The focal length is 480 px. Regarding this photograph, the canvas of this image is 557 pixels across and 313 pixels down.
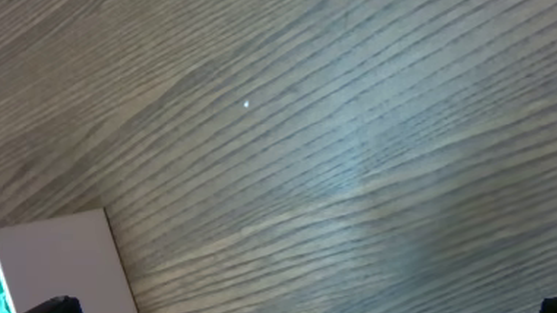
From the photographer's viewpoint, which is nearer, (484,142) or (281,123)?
(484,142)

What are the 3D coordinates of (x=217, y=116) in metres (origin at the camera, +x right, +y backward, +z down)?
(-0.043, -0.342, -0.029)

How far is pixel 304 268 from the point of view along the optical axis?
0.326 metres

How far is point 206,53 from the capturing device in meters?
0.344

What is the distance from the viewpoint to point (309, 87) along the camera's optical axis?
12.69 inches

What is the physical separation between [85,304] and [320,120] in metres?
0.197

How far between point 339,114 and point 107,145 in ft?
0.593

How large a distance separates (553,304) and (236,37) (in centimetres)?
28.6

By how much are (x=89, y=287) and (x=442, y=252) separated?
23.4 cm

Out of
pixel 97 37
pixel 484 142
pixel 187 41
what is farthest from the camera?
pixel 97 37

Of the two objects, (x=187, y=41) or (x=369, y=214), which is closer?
(x=369, y=214)

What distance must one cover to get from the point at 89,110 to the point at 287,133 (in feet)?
0.523

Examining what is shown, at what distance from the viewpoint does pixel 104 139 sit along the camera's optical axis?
0.370m

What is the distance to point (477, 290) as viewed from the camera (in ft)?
0.964

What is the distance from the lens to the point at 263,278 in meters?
0.335

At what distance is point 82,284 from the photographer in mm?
321

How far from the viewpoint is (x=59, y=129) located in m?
0.382

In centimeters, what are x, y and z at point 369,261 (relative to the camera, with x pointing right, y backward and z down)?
(6.1, -31.3, 6.9)

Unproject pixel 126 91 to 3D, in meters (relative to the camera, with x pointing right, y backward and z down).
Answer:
(-0.114, -0.364, -0.049)

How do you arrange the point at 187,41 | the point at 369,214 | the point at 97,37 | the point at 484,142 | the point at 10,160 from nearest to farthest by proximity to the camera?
the point at 484,142 → the point at 369,214 → the point at 187,41 → the point at 97,37 → the point at 10,160

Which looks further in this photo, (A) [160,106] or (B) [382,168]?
(A) [160,106]

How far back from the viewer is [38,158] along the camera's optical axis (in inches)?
15.27

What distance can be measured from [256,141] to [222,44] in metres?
0.073
